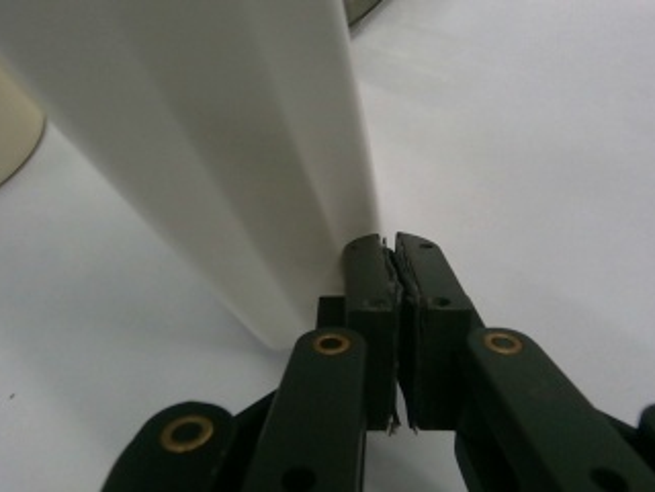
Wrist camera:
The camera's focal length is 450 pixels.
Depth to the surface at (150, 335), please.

5.8 inches

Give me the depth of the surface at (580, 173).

5.7 inches

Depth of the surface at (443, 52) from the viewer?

7.3 inches

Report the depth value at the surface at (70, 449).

5.2 inches

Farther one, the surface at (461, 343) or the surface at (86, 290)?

the surface at (86, 290)

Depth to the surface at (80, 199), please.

7.3 inches

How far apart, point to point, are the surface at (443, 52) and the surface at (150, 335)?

6.3 inches

